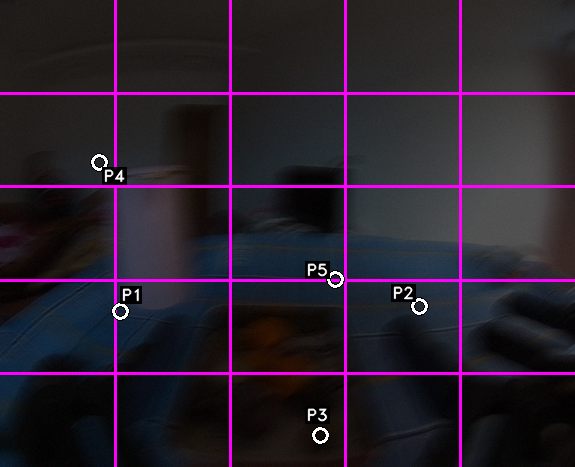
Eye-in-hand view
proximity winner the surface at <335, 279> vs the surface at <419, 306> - The surface at <419, 306>.
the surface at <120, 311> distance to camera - 32 cm.
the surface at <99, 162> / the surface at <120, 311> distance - 409 cm.
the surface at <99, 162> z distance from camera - 305 cm.
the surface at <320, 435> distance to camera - 15 cm.
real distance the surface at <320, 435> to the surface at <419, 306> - 31 cm.
